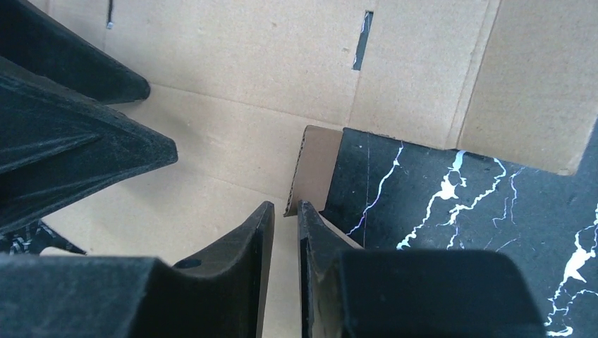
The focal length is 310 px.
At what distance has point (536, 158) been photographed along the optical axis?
0.122 metres

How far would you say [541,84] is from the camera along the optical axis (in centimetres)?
12.8

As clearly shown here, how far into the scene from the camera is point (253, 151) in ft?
0.610

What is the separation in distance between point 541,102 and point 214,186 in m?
0.175

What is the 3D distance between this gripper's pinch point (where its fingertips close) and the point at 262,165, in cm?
4.4

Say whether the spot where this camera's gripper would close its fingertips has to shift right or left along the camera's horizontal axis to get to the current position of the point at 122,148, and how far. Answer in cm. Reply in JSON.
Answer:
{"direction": "left", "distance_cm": 6.9}

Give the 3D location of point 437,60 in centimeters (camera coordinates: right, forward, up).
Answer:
(6.9, 15.1, 5.6)

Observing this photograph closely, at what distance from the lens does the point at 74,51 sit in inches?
6.72

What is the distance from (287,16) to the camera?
171mm

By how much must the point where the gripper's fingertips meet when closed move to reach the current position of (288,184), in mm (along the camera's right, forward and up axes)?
(1, 32, 11)

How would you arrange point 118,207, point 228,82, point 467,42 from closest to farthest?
point 467,42, point 228,82, point 118,207

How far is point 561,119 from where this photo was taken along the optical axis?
120 millimetres

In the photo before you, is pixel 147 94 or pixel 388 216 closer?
pixel 388 216

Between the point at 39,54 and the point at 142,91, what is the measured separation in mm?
53

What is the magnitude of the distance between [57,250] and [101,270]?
0.281 meters

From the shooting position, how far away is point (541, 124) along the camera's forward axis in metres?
0.124

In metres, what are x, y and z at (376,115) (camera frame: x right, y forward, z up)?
(0.041, 0.162, 0.030)

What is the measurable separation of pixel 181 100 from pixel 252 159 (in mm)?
62

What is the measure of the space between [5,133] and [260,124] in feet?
0.366

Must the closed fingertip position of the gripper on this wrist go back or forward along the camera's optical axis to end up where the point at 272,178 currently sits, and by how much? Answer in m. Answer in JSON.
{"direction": "forward", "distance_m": 0.035}

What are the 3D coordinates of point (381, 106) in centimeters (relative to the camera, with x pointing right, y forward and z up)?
(4.3, 16.0, 3.4)

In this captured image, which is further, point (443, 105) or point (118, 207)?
point (118, 207)

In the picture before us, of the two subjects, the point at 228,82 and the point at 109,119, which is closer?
the point at 109,119

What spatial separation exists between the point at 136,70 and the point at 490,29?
210 mm

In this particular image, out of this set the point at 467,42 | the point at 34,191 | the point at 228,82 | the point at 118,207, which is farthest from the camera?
the point at 118,207

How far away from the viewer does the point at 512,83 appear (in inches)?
5.34

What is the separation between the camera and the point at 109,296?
1.19 inches
